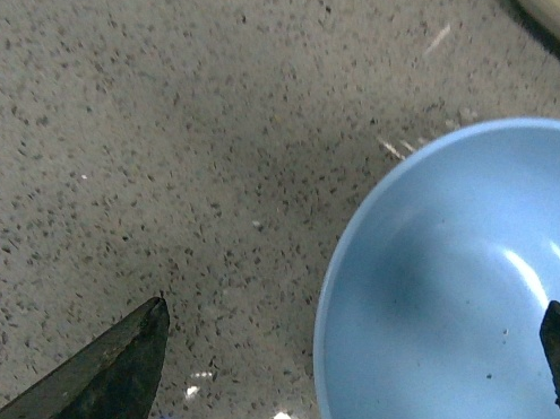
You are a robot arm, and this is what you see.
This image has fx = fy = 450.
Distance between end-effector fingertips and the blue bowl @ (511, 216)? Reply in plain English. Distance is 9.9 centimetres.
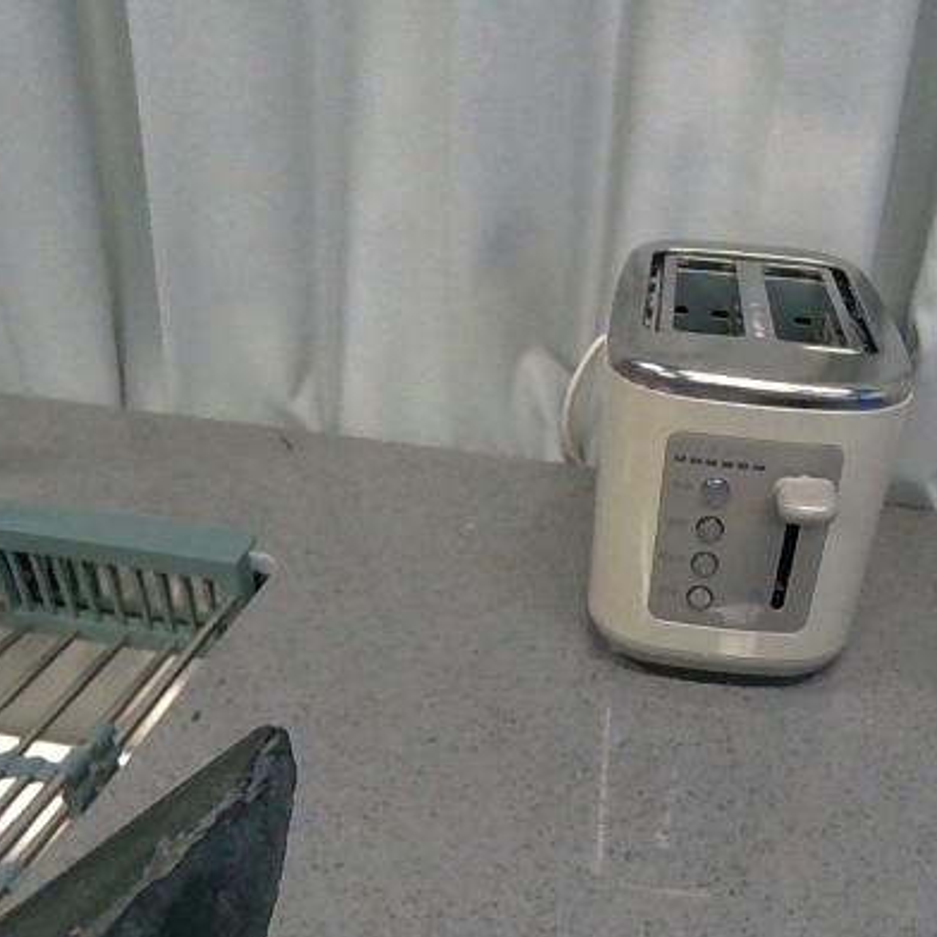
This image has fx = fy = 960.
Distance between end-effector fingertips and the toaster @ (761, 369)? Reply in plain English. Distance is 36.7 centimetres.
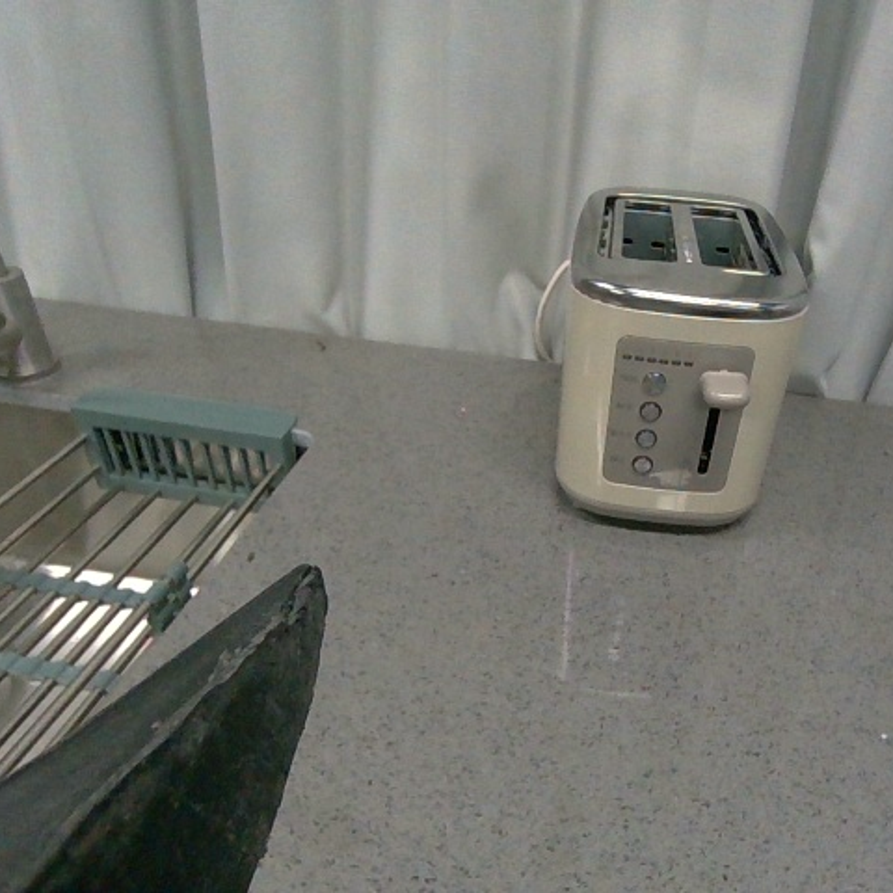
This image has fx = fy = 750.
Distance between end-effector fingertips and the toaster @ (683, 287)? Reply in plain English. Distance is 36.7 centimetres.
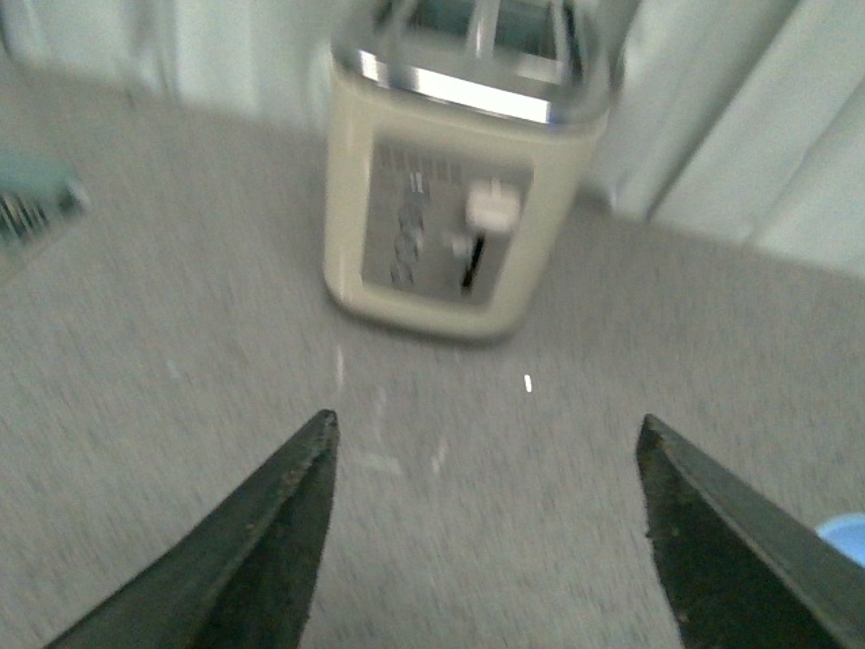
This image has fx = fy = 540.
Distance between end-effector fingertips and the toaster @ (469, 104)? Reply in plain English. Distance is 20.2 centimetres.
